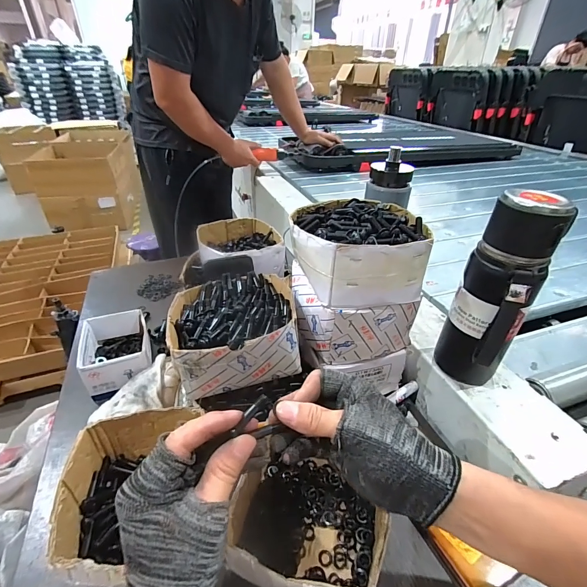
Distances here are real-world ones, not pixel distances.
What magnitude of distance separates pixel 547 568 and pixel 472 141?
1.84 meters

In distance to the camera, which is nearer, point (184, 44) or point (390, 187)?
point (390, 187)

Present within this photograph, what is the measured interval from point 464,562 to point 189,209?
50.41 inches

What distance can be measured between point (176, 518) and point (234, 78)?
1.25 meters

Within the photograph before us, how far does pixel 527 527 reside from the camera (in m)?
0.22

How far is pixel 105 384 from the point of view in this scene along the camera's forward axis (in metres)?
0.47

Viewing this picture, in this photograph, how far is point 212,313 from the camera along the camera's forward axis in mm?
417

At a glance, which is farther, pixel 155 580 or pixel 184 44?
pixel 184 44

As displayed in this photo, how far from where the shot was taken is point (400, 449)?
0.779 feet

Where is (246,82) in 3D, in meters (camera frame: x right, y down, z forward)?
(-0.164, -0.738, 1.150)

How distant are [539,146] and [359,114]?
121.6 centimetres

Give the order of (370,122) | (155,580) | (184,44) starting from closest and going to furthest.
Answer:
(155,580) < (184,44) < (370,122)

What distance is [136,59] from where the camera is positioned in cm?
103.7

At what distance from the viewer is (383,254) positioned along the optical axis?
13.69 inches

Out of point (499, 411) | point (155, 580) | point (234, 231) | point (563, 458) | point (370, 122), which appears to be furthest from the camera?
point (370, 122)

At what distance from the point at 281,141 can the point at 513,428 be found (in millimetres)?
1483

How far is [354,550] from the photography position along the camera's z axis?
32.8cm

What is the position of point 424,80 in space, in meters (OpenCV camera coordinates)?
(0.946, -1.540, 2.381)

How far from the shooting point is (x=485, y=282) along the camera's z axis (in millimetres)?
358

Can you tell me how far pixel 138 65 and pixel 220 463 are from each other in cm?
124.3

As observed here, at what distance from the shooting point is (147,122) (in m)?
1.13

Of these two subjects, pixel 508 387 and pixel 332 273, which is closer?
pixel 332 273

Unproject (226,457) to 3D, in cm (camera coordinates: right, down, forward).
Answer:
(-4.9, 11.9, 23.9)
